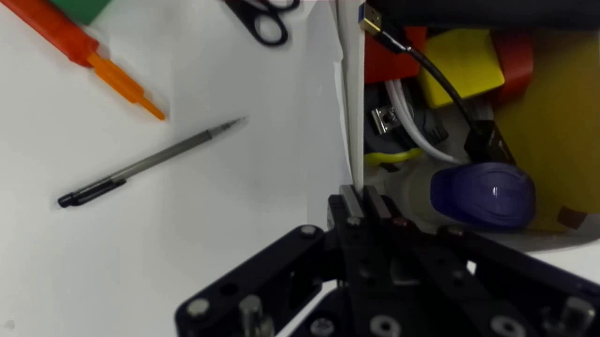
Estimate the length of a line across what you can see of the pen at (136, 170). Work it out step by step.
Physical span ≈ 14.0 cm
Opposite edges: (59, 206), (232, 126)
Apparent span = √((232 − 59)² + (206 − 126)²) = 191 px
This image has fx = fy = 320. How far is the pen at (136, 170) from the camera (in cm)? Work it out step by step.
Depth = focal length × physical span ÷ apparent span = 320 × 14.0 ÷ 191 = 23.5 cm
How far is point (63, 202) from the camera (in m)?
0.24
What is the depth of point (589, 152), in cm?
20.4
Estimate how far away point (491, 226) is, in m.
0.21
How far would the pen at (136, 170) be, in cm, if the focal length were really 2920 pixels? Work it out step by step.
Depth = focal length × physical span ÷ apparent span = 2920 × 14.0 ÷ 191 = 214.0 cm
